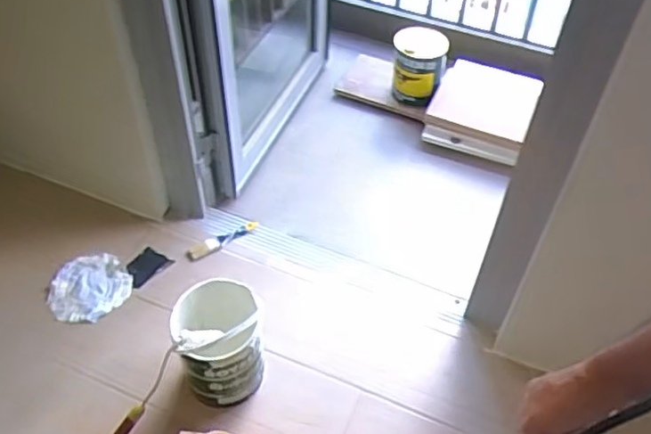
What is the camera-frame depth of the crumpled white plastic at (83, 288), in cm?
137.9
